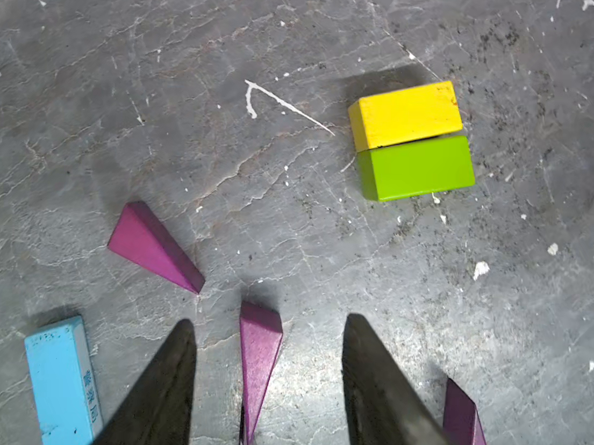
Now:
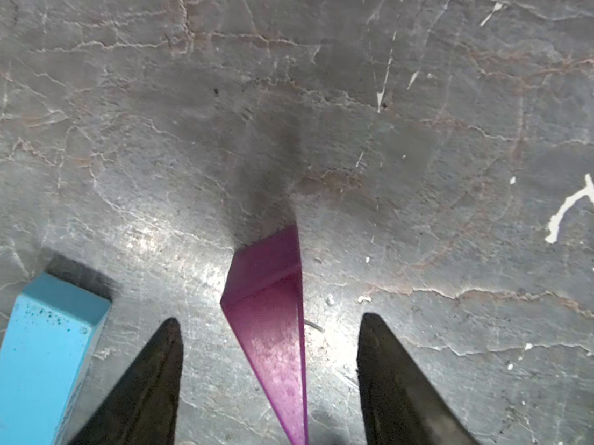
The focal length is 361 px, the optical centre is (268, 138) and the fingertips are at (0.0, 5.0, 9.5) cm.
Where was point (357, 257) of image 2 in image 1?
[181, 192]
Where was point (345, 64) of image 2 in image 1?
[115, 117]
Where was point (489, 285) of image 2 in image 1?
[246, 156]
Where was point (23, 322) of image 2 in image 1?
[34, 352]
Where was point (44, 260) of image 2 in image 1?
[34, 323]
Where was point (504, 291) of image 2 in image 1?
[254, 153]
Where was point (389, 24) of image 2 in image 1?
[122, 89]
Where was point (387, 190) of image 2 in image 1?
[171, 153]
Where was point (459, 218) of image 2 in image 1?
[210, 139]
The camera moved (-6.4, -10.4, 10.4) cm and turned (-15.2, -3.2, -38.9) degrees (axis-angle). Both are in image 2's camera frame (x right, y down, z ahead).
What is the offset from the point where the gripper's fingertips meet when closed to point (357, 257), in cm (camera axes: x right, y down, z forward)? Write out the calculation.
In image 1: (181, 192)
Lens distortion: small
With the camera's turn undone = (181, 192) rotated by (15.2, 3.2, 38.9) degrees = (216, 42)
Parallax in y = 42 - 257 = -215 px
Pixels from centre = 42 - 138 = -96 px
Depth = (focal length * move down - pixels from centre * move ahead) / parallax = (361 * (-10.4) - (-96) * 10.4) / (-215) = (-3754.4 - (-998.4)) / (-215) = -2756 / (-215) = 12.8 cm
Right of the camera: about 3.2 cm
Down from the camera: about 3.9 cm
Offset = (right, down, depth) - fingertips = (3.2, 3.9, 12.8) - (0.0, 5.0, 9.5) = (3.2, -1.1, 3.3) cm
Would closing now pinch that exact spot? no
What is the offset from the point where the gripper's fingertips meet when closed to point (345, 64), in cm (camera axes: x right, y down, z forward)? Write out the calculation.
In image 1: (115, 117)
Lens distortion: small
With the camera's turn undone = (115, 117) rotated by (15.2, 3.2, 38.9) degrees = (207, -68)
Parallax in x = 207 - 345 = -138 px
Pixels from centre = 207 - 268 = -61 px
Depth = (focal length * move right - pixels from centre * move ahead) / parallax = (361 * (-6.4) - (-61) * 10.4) / (-138) = (-2310.4 - (-634.4)) / (-138) = -1676 / (-138) = 12.1 cm
Right of the camera = (x - centre x) * depth / focal length = (345 - 268) * 12.1 / 361 = 2.6 cm
Down from the camera = (y - centre y) * depth / focal length = (64 - 138) * 12.1 / 361 = -2.5 cm
Offset = (right, down, depth) - fingertips = (2.6, -2.5, 12.1) - (0.0, 5.0, 9.5) = (2.6, -7.5, 2.6) cm
Would closing now pinch that exact spot? no
